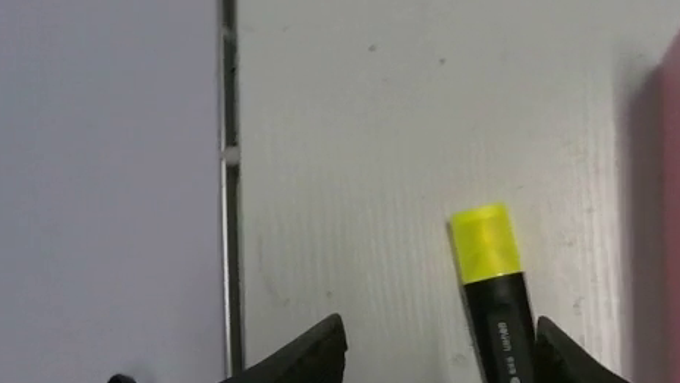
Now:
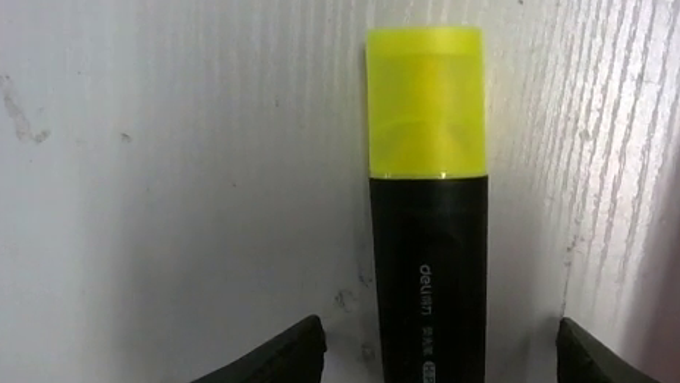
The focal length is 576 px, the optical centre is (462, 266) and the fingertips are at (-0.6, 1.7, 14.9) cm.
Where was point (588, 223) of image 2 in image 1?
[583, 289]
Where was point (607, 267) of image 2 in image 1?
[601, 311]
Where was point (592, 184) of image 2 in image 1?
[580, 267]
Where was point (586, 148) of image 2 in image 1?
[572, 250]
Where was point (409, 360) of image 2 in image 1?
[502, 379]
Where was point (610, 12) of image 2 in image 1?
[565, 182]
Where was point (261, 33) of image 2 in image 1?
[394, 228]
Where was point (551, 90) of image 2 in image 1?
[546, 225]
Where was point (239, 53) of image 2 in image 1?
[384, 240]
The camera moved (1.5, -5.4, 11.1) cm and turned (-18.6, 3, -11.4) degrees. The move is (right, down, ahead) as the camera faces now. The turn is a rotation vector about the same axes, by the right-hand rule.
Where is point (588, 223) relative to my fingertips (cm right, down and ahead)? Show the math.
Match in image 1: (583, 289)
Lens distortion: small
With the camera's turn undone = (583, 289) rotated by (18.6, -3, 11.4) degrees = (567, 121)
Parallax in y = 121 − 223 = -102 px
Pixels from centre = 121 − 266 = -145 px
Depth = (focal length × move down − pixels from centre × move ahead) / parallax = (576 × (-5.4) − (-145) × 11.1) / (-102) = (-3110.4 − (-1609.5)) / (-102) = -1500.9 / (-102) = 14.7 cm
Right of the camera = (x − centre x) × depth / focal length = (588 − 462) × 14.7 / 576 = 3.2 cm
Down from the camera = (y − centre y) × depth / focal length = (223 − 266) × 14.7 / 576 = -1.1 cm
From the fingertips = (right, down, depth) − fingertips = (3.2, -1.1, 14.7) − (-0.6, 1.7, 14.9) = (3.8, -2.8, -0.2) cm
If I closed now, would that point be between the fingertips? no
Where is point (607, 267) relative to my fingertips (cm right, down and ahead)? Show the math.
Match in image 1: (601, 311)
Lens distortion: small
With the camera's turn undone = (601, 311) rotated by (18.6, -3, 11.4) degrees = (579, 147)
Parallax in y = 147 − 267 = -120 px
Pixels from centre = 147 − 266 = -119 px
Depth = (focal length × move down − pixels from centre × move ahead) / parallax = (576 × (-5.4) − (-119) × 11.1) / (-120) = (-3110.4 − (-1320.9)) / (-120) = -1789.5 / (-120) = 14.9 cm
Right of the camera = (x − centre x) × depth / focal length = (607 − 462) × 14.9 / 576 = 3.8 cm
Down from the camera = (y − centre y) × depth / focal length = (267 − 266) × 14.9 / 576 = 0.0 cm
From the fingertips = (right, down, depth) − fingertips = (3.8, 0.0, 14.9) − (-0.6, 1.7, 14.9) = (4.4, -1.7, 0.0) cm
If I closed now, would that point be between the fingertips? maybe
